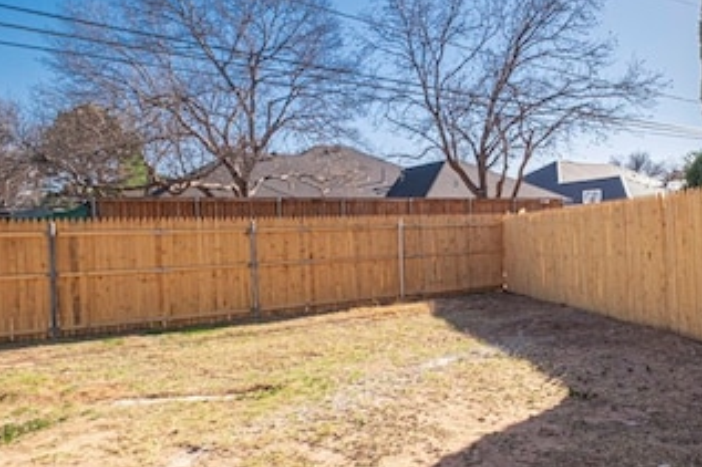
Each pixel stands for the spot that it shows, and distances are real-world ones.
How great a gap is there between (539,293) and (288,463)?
324 inches

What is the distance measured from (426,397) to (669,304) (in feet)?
11.5

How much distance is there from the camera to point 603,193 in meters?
30.3

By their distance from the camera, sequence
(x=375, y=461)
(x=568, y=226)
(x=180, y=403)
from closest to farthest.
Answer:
(x=375, y=461), (x=180, y=403), (x=568, y=226)

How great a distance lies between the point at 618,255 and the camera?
7.90 m

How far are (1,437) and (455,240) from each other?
29.4 ft

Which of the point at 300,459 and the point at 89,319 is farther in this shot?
the point at 89,319

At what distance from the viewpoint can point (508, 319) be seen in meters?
8.82

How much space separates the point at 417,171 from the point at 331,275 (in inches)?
605

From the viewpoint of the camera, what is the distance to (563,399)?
14.5ft

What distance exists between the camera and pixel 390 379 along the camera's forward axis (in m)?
5.58

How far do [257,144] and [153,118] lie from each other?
2559 millimetres

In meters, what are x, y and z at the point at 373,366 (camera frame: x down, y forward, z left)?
(1.31, 6.23, -0.26)

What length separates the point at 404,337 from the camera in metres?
7.88

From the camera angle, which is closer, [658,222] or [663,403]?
[663,403]

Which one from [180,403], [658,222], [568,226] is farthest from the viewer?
[568,226]

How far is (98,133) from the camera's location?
56.2 ft

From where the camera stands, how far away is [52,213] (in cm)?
1815

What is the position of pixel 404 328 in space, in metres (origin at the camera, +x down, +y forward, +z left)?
(1.31, 8.62, -0.78)

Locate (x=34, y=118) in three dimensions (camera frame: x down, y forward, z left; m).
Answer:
(-3.10, 19.05, 8.24)

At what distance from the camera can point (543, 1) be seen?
1841cm

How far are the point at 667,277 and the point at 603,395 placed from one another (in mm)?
2893

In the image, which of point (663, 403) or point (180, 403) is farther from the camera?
point (180, 403)
